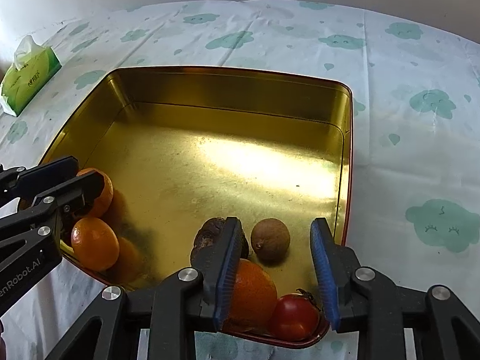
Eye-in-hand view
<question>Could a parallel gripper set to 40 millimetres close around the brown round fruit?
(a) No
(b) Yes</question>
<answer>b</answer>
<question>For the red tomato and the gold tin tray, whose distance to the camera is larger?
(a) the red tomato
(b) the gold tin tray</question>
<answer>b</answer>
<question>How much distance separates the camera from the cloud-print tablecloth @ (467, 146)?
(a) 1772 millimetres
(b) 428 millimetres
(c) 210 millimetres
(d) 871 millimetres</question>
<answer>c</answer>
